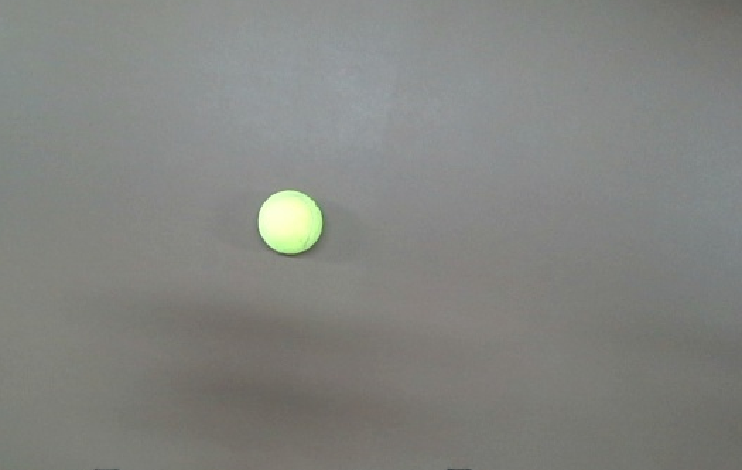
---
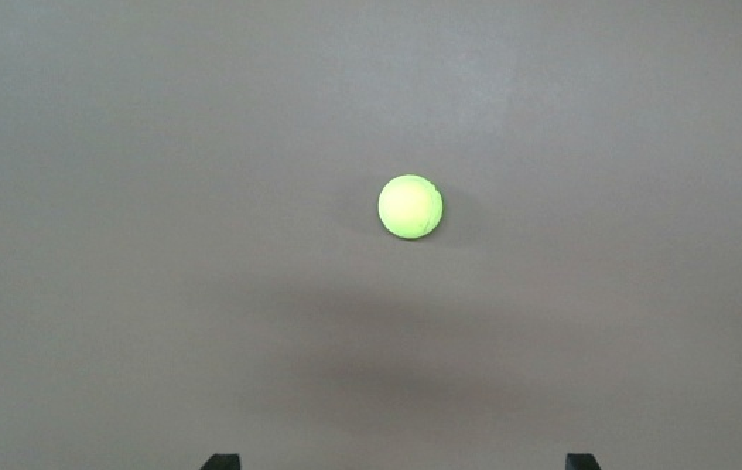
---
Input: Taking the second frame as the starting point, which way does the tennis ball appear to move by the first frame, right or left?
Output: Left
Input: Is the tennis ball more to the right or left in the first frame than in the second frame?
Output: Left
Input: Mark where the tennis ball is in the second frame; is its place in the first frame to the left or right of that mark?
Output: Left
